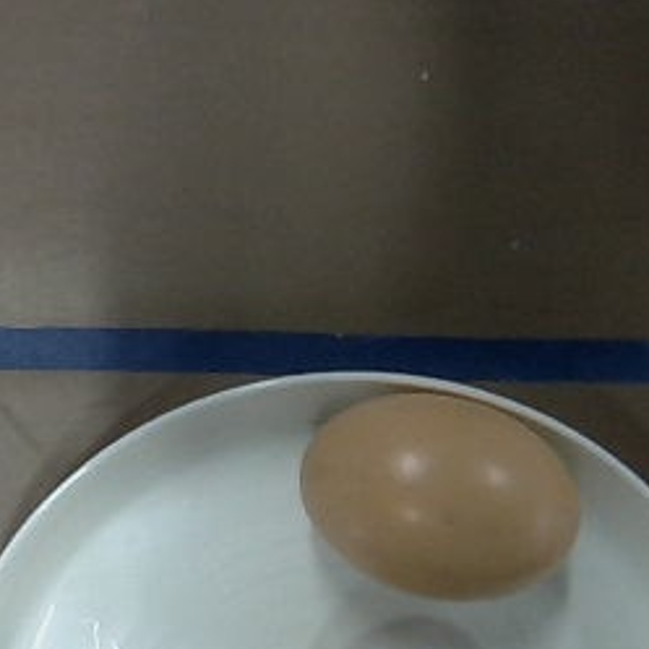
**For a robot that picked up the white plate seen at (165, 619), which way would it carry it to reach the brown egg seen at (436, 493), left or right in the frame?**
Right

**Is the brown egg narrow enough to fit between gripper fingers opened all the way to 30 mm? Write 1 for yes and 0 for no.**
0

**Toward the white plate seen at (165, 619), does the brown egg need to move up or down in the image?**
Down

